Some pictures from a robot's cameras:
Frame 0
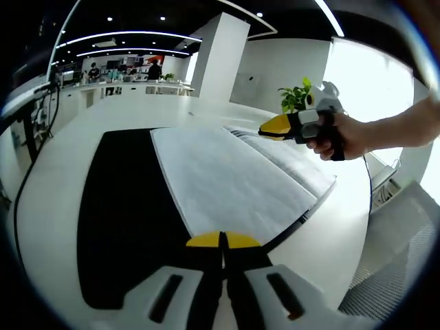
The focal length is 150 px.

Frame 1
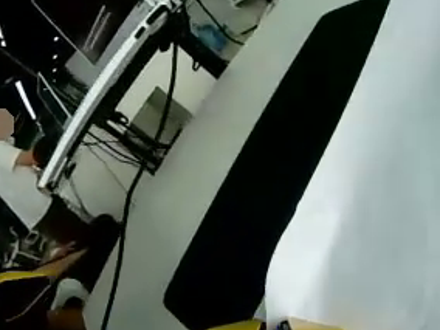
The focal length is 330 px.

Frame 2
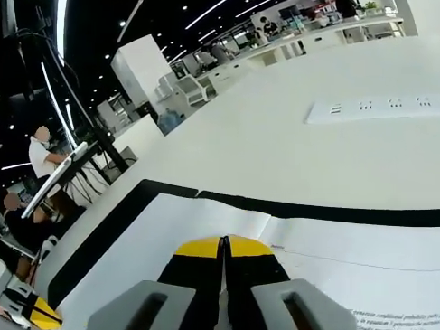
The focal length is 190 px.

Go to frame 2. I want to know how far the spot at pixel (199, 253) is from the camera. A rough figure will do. 87mm
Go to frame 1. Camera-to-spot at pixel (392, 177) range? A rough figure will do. 132mm
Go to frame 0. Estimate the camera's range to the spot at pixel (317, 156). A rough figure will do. 451mm
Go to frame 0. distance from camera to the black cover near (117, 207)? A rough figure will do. 116mm
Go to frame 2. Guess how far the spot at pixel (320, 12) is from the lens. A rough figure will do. 2789mm
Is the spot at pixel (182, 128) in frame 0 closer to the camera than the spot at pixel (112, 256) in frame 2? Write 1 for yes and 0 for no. 0
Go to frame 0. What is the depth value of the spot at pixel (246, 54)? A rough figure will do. 3147mm
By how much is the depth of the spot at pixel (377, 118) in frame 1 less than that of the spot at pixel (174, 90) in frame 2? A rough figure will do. 3181mm
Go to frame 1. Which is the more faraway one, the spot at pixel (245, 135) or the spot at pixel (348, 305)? The spot at pixel (245, 135)
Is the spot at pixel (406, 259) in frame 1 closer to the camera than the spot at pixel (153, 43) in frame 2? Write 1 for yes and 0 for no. 1
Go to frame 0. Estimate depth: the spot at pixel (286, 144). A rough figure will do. 449mm
